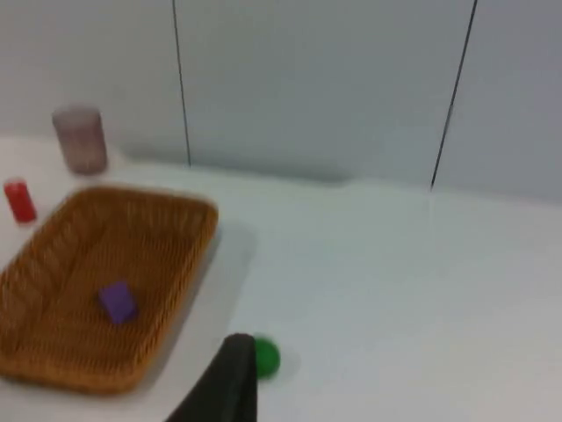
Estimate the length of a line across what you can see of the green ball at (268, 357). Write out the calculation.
Actual size: about 4.0 cm
Edge pixels: (266, 337), (270, 378)
Apparent size = sqrt((270 - 266)^2 + (378 - 337)^2) = 41 px
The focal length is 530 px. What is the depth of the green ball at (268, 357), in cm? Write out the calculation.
Distance = focal length * actual size / apparent size = 530 * 4.0 / 41 = 51.7 cm
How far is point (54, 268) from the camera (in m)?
0.627
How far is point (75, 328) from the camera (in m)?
0.576
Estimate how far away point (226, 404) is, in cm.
8.3
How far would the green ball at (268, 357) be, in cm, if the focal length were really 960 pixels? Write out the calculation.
Distance = focal length * actual size / apparent size = 960 * 4.0 / 41 = 93.7 cm
